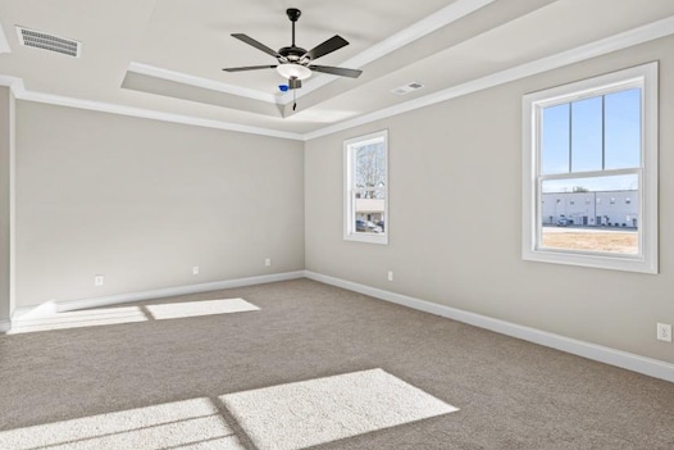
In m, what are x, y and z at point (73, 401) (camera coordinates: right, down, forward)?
(-1.70, 1.15, 2.80)

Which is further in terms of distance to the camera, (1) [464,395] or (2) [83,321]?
(2) [83,321]

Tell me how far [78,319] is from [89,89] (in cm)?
255

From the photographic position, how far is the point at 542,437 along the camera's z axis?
86.7 inches

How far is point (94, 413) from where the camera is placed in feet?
8.62

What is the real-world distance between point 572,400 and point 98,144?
5.72 metres

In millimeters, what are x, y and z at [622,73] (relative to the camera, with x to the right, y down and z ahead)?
(2246, -1190, 3063)

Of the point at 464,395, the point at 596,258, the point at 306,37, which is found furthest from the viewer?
the point at 306,37

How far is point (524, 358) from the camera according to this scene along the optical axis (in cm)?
337

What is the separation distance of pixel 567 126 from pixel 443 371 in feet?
7.93

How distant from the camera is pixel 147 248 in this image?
18.8ft

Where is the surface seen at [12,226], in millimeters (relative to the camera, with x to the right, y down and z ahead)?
(-3361, 10, 4481)

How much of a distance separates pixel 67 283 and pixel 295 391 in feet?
12.3

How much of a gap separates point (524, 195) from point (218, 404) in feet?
10.3

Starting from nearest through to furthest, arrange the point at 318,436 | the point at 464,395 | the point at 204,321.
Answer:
the point at 318,436
the point at 464,395
the point at 204,321

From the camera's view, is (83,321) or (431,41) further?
(83,321)

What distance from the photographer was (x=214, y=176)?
20.6 ft

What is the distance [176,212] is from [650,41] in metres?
5.67

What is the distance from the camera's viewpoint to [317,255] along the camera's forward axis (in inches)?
276

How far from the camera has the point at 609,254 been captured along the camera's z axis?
10.6ft

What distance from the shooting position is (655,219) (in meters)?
2.91

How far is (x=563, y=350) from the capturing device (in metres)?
3.50
